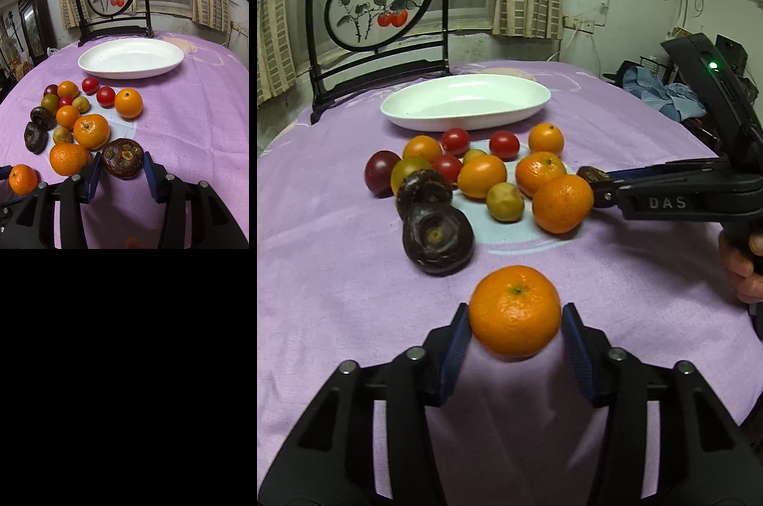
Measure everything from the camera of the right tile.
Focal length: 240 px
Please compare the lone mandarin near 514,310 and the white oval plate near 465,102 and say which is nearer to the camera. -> The lone mandarin
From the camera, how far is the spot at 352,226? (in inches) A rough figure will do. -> 7 in
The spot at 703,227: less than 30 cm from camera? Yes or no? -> Yes
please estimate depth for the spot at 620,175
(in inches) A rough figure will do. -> 7 in
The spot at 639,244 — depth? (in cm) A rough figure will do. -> 17 cm
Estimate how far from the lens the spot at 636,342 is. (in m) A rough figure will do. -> 0.12 m
